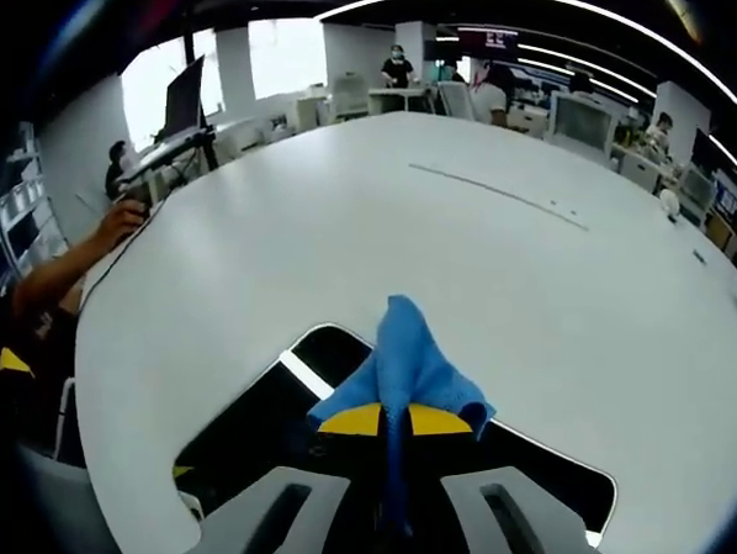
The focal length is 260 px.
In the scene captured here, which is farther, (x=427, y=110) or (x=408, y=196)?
(x=427, y=110)

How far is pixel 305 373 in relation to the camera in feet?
0.47

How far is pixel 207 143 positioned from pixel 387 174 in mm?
731

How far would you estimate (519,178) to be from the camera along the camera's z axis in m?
0.36

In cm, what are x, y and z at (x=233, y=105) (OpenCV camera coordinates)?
(-239.5, -303.3, 340.1)

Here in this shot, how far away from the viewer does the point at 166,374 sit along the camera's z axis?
146 mm

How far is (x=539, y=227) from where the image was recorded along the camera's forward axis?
24.9 centimetres

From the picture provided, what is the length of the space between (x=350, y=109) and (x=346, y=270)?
3370 mm

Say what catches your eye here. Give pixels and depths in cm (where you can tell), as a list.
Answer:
- dark mirror (258,417)
- blue cloth (406,359): 11.3 cm
- broad table (464,236): 23.9 cm

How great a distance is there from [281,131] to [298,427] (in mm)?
4769

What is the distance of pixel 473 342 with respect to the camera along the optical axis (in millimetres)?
154

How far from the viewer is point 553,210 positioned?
280 millimetres

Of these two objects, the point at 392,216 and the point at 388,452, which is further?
the point at 392,216

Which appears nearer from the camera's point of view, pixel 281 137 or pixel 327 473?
pixel 327 473

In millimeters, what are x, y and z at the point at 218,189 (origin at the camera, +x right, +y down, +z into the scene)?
(-284, -168, 416)

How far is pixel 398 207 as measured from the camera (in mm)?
285

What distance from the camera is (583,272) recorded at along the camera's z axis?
0.19 metres

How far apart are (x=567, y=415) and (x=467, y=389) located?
3.17 inches
